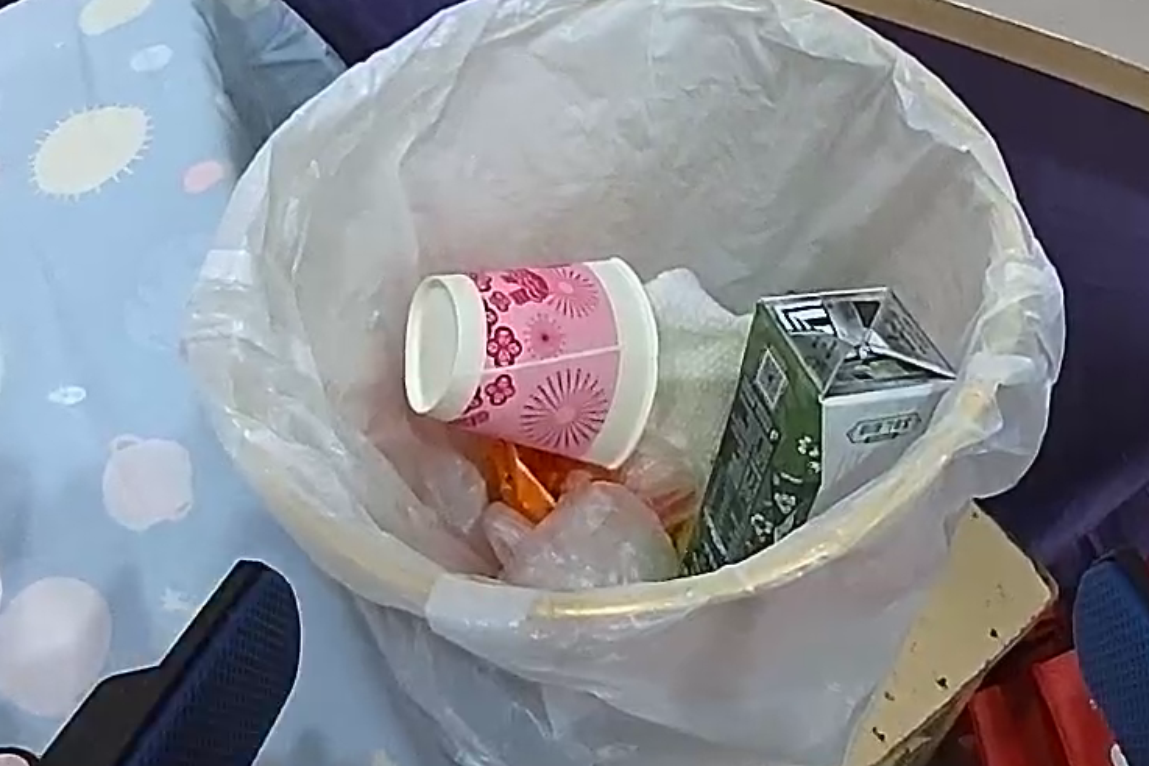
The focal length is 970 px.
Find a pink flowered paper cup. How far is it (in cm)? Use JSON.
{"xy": [537, 359], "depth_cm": 33.7}
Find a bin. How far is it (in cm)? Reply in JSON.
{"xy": [622, 379], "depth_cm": 36.0}
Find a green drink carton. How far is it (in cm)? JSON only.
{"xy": [809, 418], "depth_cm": 25.0}
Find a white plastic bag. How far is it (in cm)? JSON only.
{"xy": [685, 130], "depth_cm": 39.4}
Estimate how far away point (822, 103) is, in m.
0.35
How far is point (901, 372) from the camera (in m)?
0.26
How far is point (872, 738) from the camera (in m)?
0.42
